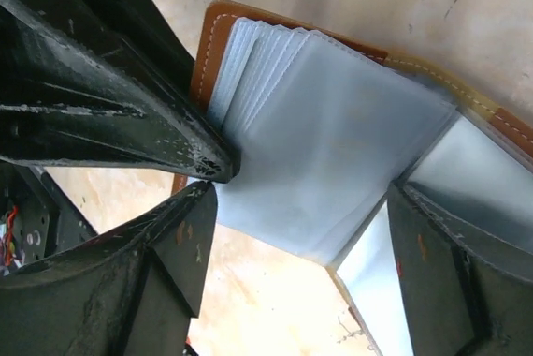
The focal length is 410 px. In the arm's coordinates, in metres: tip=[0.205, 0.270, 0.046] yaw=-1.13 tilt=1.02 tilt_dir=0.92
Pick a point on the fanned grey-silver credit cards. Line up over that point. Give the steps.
Fanned grey-silver credit cards: at (324, 140)
Going straight down, the gripper lands at: (299, 189)
Offset right in the picture ≈ 0.014 m
Offset up in the picture ≈ 0.019 m
Picture right, in the arm's axes = (cos(yaw), sin(yaw)) = (cos(-1.13), sin(-1.13)) = (0.427, -0.904)
Picture up, in the arm's axes = (-sin(yaw), cos(yaw)) = (0.904, 0.427)
Move = offset right · picture right + offset up · picture up = 0.014 · (0.427, -0.904) + 0.019 · (0.904, 0.427) = (0.023, -0.005) m
New position = tip + move = (0.205, 0.270) + (0.023, -0.005) = (0.228, 0.265) m
Distance to move = √(0.023² + (-0.005)²) = 0.024 m
Lined up before moving (within 0.02 m)? 0.024 ≥ 0.02, so no
